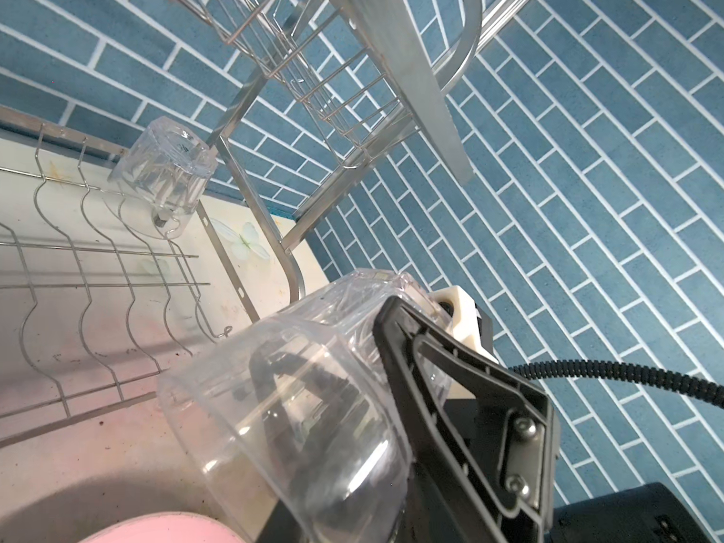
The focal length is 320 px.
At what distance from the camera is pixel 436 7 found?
1.864 ft

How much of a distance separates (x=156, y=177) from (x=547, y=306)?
2.068 feet

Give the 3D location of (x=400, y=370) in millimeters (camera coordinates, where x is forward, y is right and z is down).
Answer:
(98, 12, 29)

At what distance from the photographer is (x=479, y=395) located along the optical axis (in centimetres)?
12.7

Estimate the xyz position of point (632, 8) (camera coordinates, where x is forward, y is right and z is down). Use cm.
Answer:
(56.1, 44.3, -39.9)

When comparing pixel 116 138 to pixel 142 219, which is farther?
pixel 116 138

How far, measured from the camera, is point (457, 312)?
17.6 cm

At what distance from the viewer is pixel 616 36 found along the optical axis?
0.568 meters

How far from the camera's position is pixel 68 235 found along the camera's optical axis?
0.327 meters

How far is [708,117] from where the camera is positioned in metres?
0.517

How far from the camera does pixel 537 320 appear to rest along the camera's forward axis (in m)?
0.605

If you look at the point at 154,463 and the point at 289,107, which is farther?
the point at 289,107

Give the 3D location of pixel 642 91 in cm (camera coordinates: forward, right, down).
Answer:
(55.1, 45.8, -27.3)

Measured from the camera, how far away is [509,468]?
0.106m

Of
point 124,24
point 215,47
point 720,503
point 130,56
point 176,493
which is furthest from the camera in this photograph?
point 720,503

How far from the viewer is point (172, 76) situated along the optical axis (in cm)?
41.9

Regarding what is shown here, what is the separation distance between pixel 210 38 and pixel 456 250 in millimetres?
515

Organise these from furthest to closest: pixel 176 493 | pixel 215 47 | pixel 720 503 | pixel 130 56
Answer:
pixel 720 503
pixel 215 47
pixel 130 56
pixel 176 493

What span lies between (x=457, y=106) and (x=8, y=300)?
717 millimetres

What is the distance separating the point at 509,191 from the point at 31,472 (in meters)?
0.714

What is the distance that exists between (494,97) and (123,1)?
1.923 feet

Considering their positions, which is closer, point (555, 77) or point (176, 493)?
point (176, 493)

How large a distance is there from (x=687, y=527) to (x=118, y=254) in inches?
19.22
